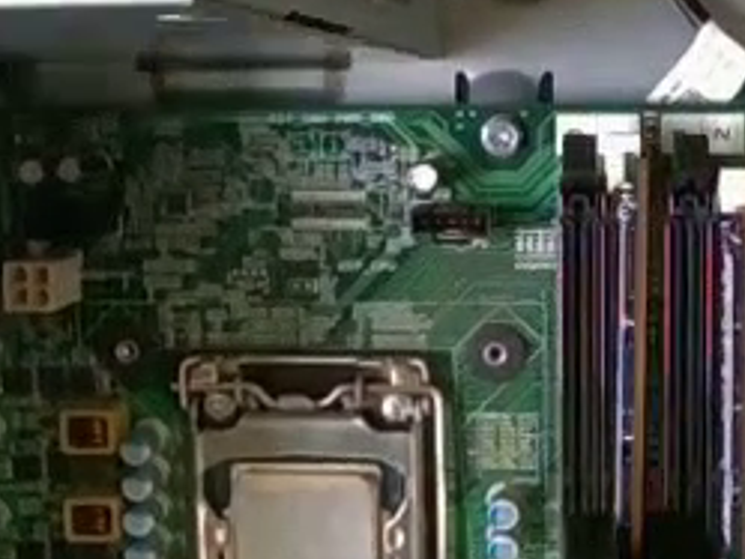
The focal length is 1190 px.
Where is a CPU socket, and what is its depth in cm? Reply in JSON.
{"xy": [321, 449], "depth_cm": 23.6}
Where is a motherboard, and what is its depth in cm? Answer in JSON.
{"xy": [82, 414], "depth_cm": 23.3}
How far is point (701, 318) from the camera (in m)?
0.214
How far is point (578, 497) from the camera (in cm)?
23.3
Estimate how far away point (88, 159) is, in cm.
23.5
